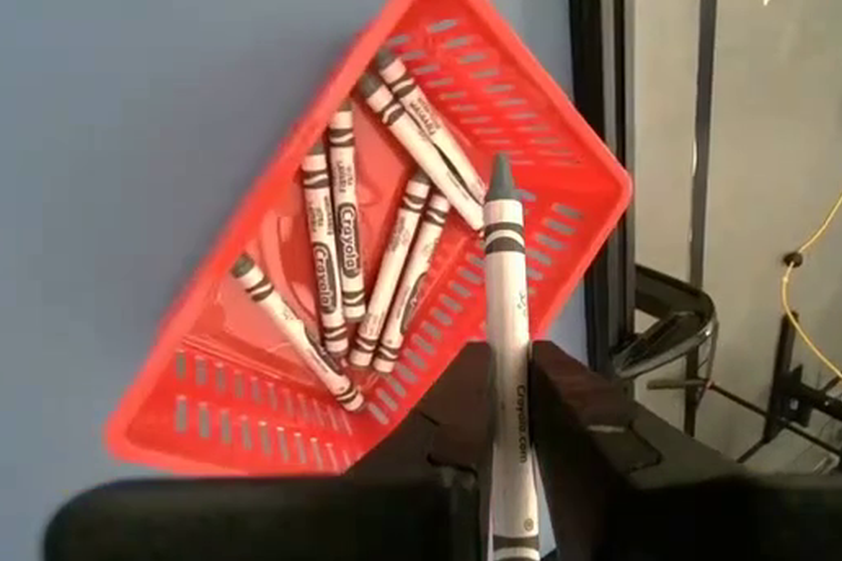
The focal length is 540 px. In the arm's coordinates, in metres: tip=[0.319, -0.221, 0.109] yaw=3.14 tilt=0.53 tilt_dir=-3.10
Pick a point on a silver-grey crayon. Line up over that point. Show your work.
Silver-grey crayon: pixel (506, 304)
Going straight down, the gripper lands at: (340, 250)
Gap right in the picture ≈ -0.003 m
Gap up in the picture ≈ 0.017 m (measured parallel to the ground, though from here the point appears below the landing spot)
Picture right, in the arm's axes = (cos(yaw), sin(yaw)) = (cos(3.14), sin(3.14)) = (-1.000, 0.002)
Picture up, in the arm's axes = (-sin(yaw), cos(yaw)) = (-0.002, -1.000)
Move = gap right × picture right + gap up × picture up = -0.003 × (-1.000, 0.002) + 0.017 × (-0.002, -1.000) = (0.003, -0.017) m
Goal = tip + move = (0.319, -0.221) + (0.003, -0.017) = (0.322, -0.238) m
Length of the move = √(0.003² + (-0.017)²) = 0.017 m
Lined up to begin with (within 0.02 m)? 0.017 < 0.02, so yes
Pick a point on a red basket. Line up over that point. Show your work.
Red basket: pixel (199, 421)
Going straight down, the gripper lands at: (340, 250)
Gap right in the picture ≈ -0.056 m
Gap up in the picture ≈ -0.038 m
Picture right, in the arm's axes = (cos(yaw), sin(yaw)) = (cos(3.14), sin(3.14)) = (-1.000, 0.002)
Picture up, in the arm's axes = (-sin(yaw), cos(yaw)) = (-0.002, -1.000)
Move = gap right × picture right + gap up × picture up = -0.056 × (-1.000, 0.002) + (-0.038) × (-0.002, -1.000) = (0.056, 0.038) m
Goal = tip + move = (0.319, -0.221) + (0.056, 0.038) = (0.375, -0.183) m
Length of the move = √(0.056² + 0.038²) = 0.068 m
Lined up to begin with (within 0.02 m)? 0.068 ≥ 0.02, so no
